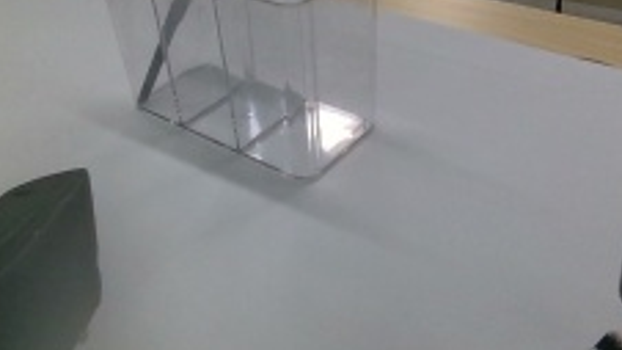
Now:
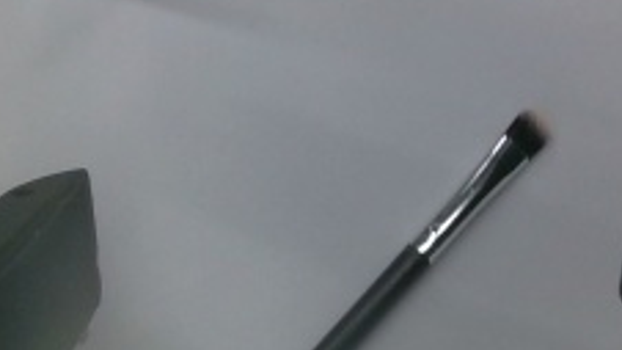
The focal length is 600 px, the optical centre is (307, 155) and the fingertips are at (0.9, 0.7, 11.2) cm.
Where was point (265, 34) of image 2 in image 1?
[388, 243]
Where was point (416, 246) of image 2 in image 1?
out of view
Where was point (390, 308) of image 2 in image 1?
out of view
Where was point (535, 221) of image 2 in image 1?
out of view
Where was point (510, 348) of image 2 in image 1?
out of view
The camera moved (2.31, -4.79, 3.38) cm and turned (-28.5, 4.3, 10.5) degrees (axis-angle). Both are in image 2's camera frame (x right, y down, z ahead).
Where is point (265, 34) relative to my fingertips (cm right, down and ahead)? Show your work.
Match in image 1: (388, 243)
Lens distortion: small
Without the rotation = (388, 243) rotated by (28.5, -4.3, -10.5) degrees = (332, -76)
Shift in y = -76 - 34 = -110 px
Pixels from centre = -76 - 155 = -231 px
Depth = (focal length × move down - pixels from centre × move ahead) / shift = (600 × (-4.79) - (-231) × 3.38) / (-110) = (-2874 - (-780.78)) / (-110) = -2093.22 / (-110) = 19.0 cm
Right of the camera = (x - centre x) × depth / focal length = (265 - 307) × 19.0 / 600 = -1.3 cm
Down from the camera = (y - centre y) × depth / focal length = (34 - 155) × 19.0 / 600 = -3.8 cm
Offset = (right, down, depth) - fingertips = (-1.3, -3.8, 19.0) - (0.9, 0.7, 11.2) = (-2.2, -4.5, 7.8) cm
If I closed now, would that point be between the fingertips? no
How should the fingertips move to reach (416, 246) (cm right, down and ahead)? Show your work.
Match in image 1: out of view, so can't triangulate
Estimated depth ≈ 15.7 cm
Right of the camera = (x - centre x) × depth / focal length = (416 - 307) × 15.7 / 600 = 2.9 cm
Down from the camera = (y - centre y) × depth / focal length = (246 - 155) × 15.7 / 600 = 2.4 cm
Offset = (right, down, depth) - fingertips = (2.9, 2.4, 15.7) - (0.9, 0.7, 11.2) = (2.0, 1.7, 4.5) cm
If I closed now, would that point be between the fingertips? no
